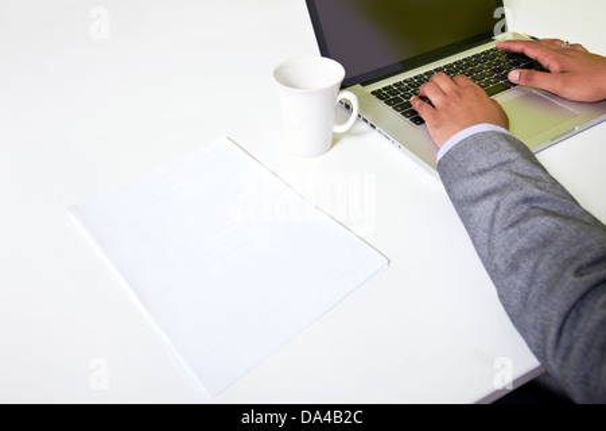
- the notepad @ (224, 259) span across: 8.0 inches
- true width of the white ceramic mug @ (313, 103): 4.1 inches
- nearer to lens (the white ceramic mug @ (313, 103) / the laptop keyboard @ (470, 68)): The white ceramic mug
